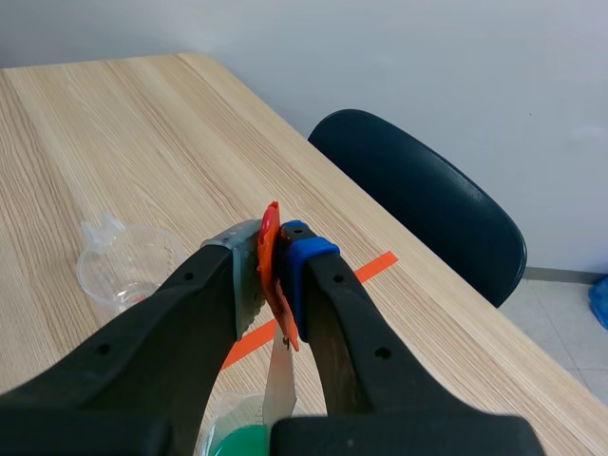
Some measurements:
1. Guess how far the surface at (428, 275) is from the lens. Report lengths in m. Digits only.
0.535
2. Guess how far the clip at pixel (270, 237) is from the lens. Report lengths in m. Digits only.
0.119
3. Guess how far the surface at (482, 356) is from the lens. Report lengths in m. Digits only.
0.462
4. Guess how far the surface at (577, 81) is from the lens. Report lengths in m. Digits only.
0.943
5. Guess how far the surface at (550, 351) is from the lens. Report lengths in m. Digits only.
1.400
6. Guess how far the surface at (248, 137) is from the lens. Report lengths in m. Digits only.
0.663
